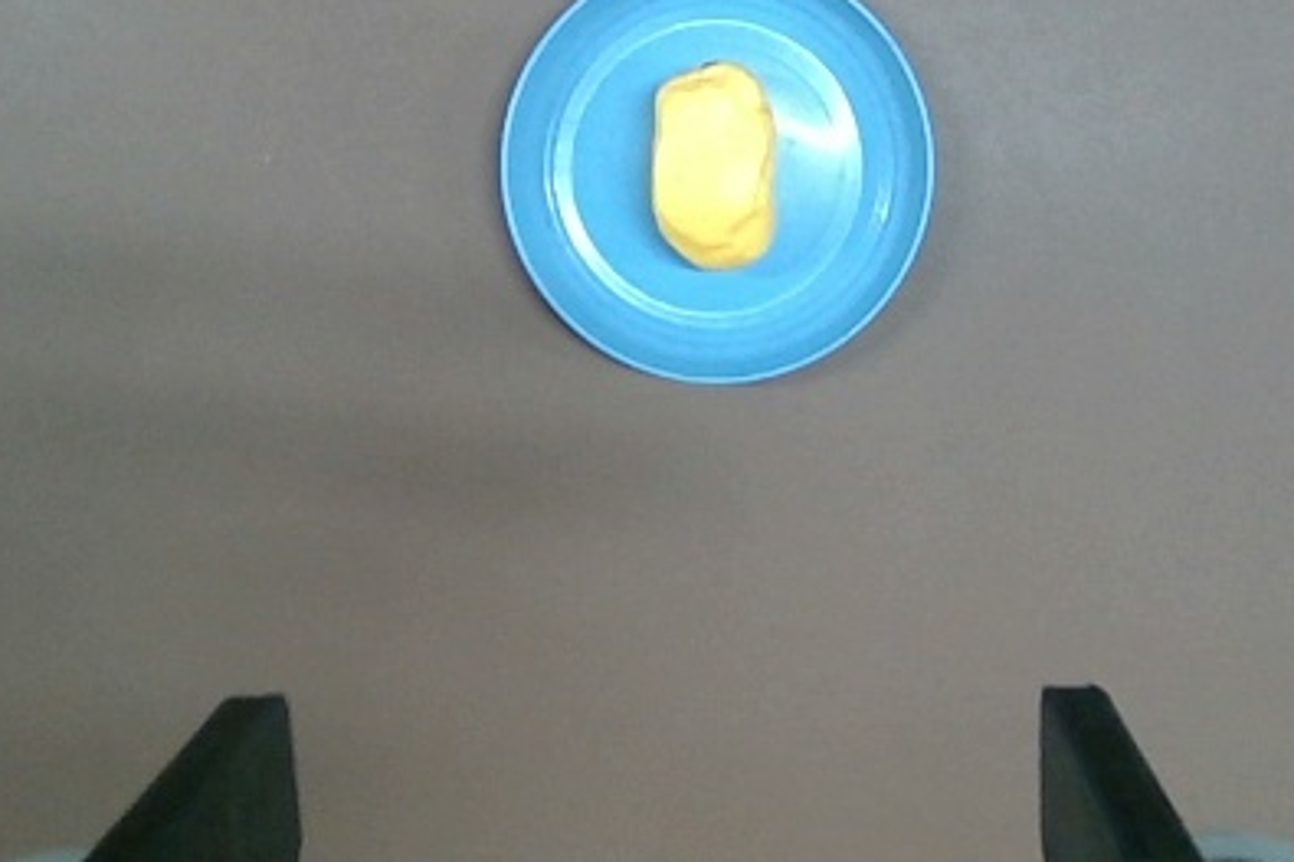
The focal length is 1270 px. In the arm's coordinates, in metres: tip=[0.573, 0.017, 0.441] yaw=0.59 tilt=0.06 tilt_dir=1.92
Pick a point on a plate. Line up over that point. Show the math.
Plate: pixel (660, 313)
Spot straight below the gripper: (706, 326)
Error right in the picture ≈ -0.022 m
Error up in the picture ≈ 0.006 m
Picture right, in the arm's axes = (cos(yaw), sin(yaw)) = (cos(0.59), sin(0.59)) = (0.831, 0.556)
Picture up, in the arm's axes = (-sin(yaw), cos(yaw)) = (-0.556, 0.831)
Move = error right · picture right + error up · picture up = -0.022 · (0.831, 0.556) + 0.006 · (-0.556, 0.831) = (-0.022, -0.007) m
Target = tip + move = (0.573, 0.017) + (-0.022, -0.007) = (0.551, 0.010) m
Distance to move = √((-0.022)² + (-0.007)²) = 0.023 m
Lined up before the move (within 0.02 m)? 0.023 ≥ 0.02, so no
